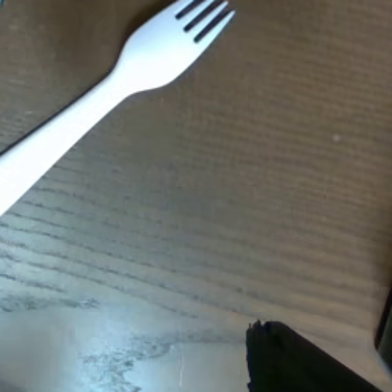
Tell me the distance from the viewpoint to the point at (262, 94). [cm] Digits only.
23.5

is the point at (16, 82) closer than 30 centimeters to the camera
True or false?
true

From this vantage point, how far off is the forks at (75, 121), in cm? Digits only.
21.9

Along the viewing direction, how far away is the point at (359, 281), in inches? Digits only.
10.6

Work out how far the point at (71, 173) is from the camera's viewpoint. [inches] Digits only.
8.9

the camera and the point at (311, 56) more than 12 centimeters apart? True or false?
true

